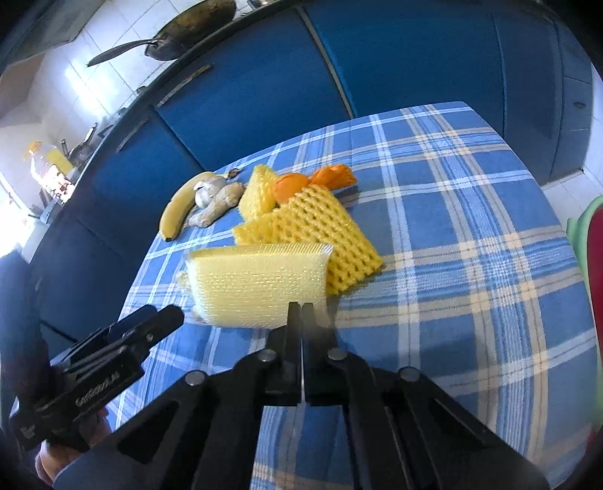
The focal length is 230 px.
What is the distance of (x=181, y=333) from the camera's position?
0.201m

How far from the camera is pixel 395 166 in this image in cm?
20.2

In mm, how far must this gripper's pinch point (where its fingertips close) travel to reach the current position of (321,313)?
13

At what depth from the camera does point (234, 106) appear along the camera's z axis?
1.353 feet

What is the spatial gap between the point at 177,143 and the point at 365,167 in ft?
1.544

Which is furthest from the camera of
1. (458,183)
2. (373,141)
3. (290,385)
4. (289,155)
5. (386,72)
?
(386,72)

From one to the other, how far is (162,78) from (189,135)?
0.539ft

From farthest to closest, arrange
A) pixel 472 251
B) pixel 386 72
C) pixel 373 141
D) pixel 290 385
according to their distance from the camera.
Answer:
pixel 386 72 > pixel 373 141 > pixel 472 251 > pixel 290 385

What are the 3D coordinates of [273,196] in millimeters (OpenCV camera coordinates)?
(-22, -44, 187)

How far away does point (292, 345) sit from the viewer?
3.46 inches

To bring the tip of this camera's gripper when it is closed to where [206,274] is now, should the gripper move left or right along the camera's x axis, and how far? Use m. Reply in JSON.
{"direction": "left", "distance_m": 0.057}

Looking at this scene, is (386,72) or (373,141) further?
(386,72)

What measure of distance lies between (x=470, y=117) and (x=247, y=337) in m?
0.352

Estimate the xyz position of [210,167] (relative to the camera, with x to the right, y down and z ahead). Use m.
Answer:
(-0.225, -0.208, 0.528)

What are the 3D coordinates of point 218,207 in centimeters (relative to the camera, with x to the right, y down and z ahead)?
(-10.5, -5.4, 28.2)

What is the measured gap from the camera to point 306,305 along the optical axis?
0.120 m

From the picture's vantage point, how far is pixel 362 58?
331 millimetres

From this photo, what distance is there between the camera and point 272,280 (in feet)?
0.428

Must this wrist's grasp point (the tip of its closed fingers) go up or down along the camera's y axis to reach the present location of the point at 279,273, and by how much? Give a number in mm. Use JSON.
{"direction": "up", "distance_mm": 23}

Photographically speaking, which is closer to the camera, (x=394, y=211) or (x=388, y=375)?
(x=388, y=375)

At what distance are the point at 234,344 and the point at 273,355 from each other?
10.4cm

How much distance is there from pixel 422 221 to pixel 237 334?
16.9 centimetres

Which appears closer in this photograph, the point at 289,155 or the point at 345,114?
the point at 289,155

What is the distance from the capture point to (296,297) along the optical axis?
131mm

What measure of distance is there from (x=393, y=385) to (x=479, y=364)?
71mm

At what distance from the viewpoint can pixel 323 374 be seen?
0.240ft

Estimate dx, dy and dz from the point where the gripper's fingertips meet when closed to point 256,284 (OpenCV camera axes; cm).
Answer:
(-2.6, -1.7, 0.1)
